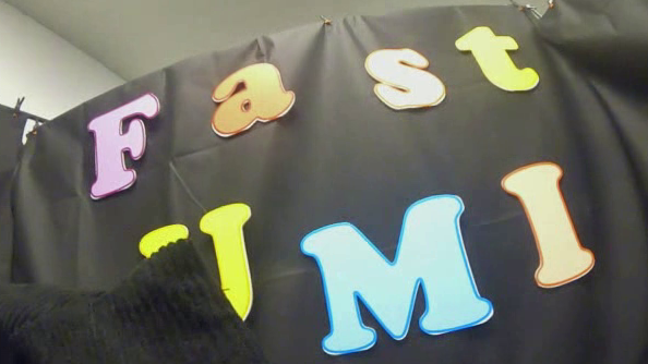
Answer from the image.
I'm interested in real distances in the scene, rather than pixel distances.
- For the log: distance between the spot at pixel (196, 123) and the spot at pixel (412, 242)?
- 62.9 cm.
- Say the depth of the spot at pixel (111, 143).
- 89.0 cm.
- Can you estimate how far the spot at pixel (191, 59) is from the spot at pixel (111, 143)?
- 38.5 cm.
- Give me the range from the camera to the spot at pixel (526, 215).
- 64.0 cm.
